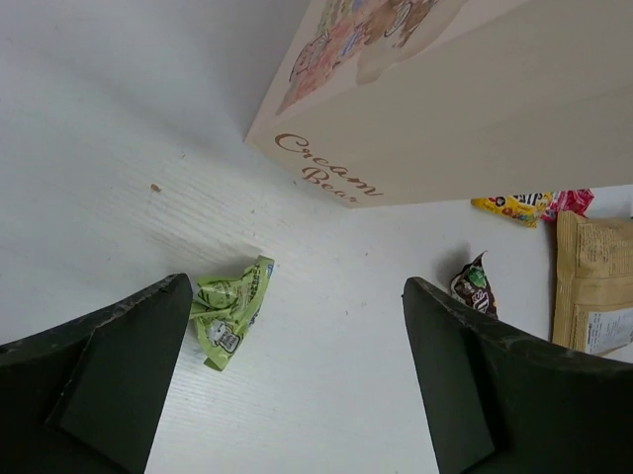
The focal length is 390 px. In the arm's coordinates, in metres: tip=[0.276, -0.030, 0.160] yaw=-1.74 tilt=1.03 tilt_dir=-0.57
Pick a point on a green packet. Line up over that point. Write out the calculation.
Green packet: at (225, 306)
Going straight down, the gripper lands at: (189, 269)
Gap right in the picture ≈ 0.019 m
Gap up in the picture ≈ -0.025 m
Picture right, in the arm's axes = (cos(yaw), sin(yaw)) = (cos(-1.74), sin(-1.74)) = (-0.168, -0.986)
Picture up, in the arm's axes = (-sin(yaw), cos(yaw)) = (0.986, -0.168)
Move = gap right * picture right + gap up * picture up = 0.019 * (-0.168, -0.986) + (-0.025) * (0.986, -0.168) = (-0.028, -0.015) m
Target = tip + move = (0.276, -0.030) + (-0.028, -0.015) = (0.248, -0.045) m
Length of the move = sqrt((-0.028)^2 + (-0.015)^2) = 0.032 m
Lined up before the move (within 0.02 m)? 0.032 >= 0.02, so no
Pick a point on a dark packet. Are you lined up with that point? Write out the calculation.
Dark packet: at (471, 288)
Going straight down, the gripper lands at: (189, 269)
Gap right in the picture ≈ 0.270 m
Gap up in the picture ≈ -0.024 m
Picture right, in the arm's axes = (cos(yaw), sin(yaw)) = (cos(-1.74), sin(-1.74)) = (-0.168, -0.986)
Picture up, in the arm's axes = (-sin(yaw), cos(yaw)) = (0.986, -0.168)
Move = gap right * picture right + gap up * picture up = 0.270 * (-0.168, -0.986) + (-0.024) * (0.986, -0.168) = (-0.069, -0.262) m
Target = tip + move = (0.276, -0.030) + (-0.069, -0.262) = (0.207, -0.292) m
Length of the move = sqrt((-0.069)^2 + (-0.262)^2) = 0.271 m
Lined up (within 0.02 m)? 0.271 >= 0.02, so no
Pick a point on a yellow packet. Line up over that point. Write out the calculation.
Yellow packet: at (524, 207)
Going straight down, the gripper lands at: (189, 269)
Gap right in the picture ≈ 0.359 m
Gap up in the picture ≈ 0.062 m
Picture right, in the arm's axes = (cos(yaw), sin(yaw)) = (cos(-1.74), sin(-1.74)) = (-0.168, -0.986)
Picture up, in the arm's axes = (-sin(yaw), cos(yaw)) = (0.986, -0.168)
Move = gap right * picture right + gap up * picture up = 0.359 * (-0.168, -0.986) + 0.062 * (0.986, -0.168) = (0.001, -0.364) m
Target = tip + move = (0.276, -0.030) + (0.001, -0.364) = (0.277, -0.394) m
Length of the move = sqrt(0.001^2 + (-0.364)^2) = 0.364 m
Lined up before the move (within 0.02 m)? 0.364 >= 0.02, so no
